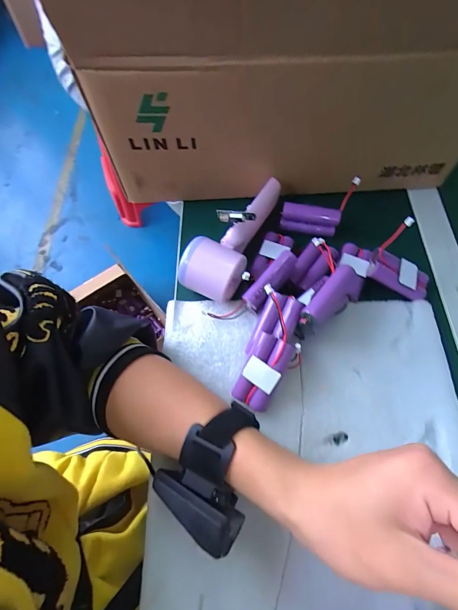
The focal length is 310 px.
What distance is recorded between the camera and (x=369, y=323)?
1.058 feet

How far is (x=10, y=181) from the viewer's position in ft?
4.82

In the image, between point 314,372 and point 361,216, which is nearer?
point 314,372

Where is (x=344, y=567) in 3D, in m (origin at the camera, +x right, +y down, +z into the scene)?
(0.058, 0.131, 0.152)

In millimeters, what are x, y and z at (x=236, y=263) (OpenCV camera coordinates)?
(8, -41, 310)

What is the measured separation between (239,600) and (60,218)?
142.1 centimetres

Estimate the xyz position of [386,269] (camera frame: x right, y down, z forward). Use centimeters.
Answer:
(16.6, -3.8, 32.4)

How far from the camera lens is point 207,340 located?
322mm

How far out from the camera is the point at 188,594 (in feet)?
0.76

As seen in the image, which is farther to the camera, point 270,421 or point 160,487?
point 270,421

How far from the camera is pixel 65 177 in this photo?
5.284ft

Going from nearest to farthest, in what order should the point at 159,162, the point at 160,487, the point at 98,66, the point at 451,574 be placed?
the point at 451,574 → the point at 160,487 → the point at 98,66 → the point at 159,162

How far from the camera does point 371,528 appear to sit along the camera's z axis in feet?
0.49

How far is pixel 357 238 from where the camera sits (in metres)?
0.40

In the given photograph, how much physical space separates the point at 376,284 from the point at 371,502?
23.7 centimetres

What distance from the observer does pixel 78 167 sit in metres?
1.54

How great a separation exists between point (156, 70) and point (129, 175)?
127 mm

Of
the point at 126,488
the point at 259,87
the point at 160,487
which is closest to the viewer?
the point at 160,487

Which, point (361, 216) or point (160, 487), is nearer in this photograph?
point (160, 487)

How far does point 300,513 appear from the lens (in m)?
0.17

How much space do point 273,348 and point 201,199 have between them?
9.14 inches

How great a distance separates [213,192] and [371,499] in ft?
1.17

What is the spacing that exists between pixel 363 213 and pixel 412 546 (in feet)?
1.19
